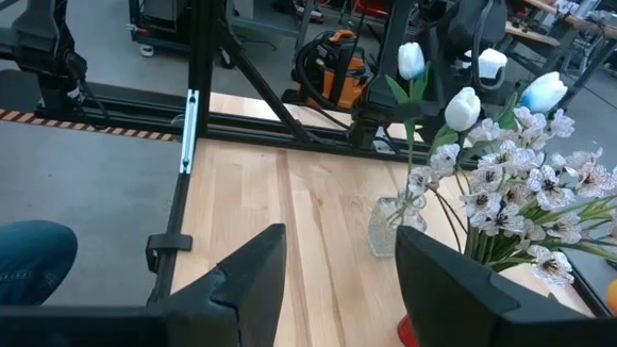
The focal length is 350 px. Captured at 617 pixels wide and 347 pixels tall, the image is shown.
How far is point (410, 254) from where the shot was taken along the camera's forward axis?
9.2 cm

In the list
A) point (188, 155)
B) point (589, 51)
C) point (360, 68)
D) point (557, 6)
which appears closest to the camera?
point (188, 155)

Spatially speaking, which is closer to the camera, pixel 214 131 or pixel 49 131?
pixel 214 131

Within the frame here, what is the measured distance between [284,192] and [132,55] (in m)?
2.253

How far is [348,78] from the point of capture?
2.152 metres

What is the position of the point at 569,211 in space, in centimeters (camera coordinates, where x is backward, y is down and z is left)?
(-26.3, 2.9, -20.4)

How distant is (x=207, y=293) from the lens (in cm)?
6.2

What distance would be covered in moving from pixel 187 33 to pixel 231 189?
2.257m

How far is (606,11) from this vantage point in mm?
3106

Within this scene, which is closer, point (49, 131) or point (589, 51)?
point (49, 131)

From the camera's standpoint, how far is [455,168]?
33.3 cm

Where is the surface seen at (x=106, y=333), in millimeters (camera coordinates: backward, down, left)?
(-35, 16, 20)

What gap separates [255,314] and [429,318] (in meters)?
0.042

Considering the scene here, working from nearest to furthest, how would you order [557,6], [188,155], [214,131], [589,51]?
1. [188,155]
2. [214,131]
3. [557,6]
4. [589,51]

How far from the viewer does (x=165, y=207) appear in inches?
60.22

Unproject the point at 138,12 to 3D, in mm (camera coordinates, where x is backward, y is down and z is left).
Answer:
(-2341, -1093, 1150)

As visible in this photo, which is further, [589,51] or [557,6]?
[589,51]

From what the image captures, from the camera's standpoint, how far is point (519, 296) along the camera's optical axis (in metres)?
0.063

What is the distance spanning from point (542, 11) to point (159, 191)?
13.011ft

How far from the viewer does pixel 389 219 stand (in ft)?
1.768

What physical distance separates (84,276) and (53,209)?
0.356 metres

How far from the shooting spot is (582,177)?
0.871 feet

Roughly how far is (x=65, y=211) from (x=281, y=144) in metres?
1.151
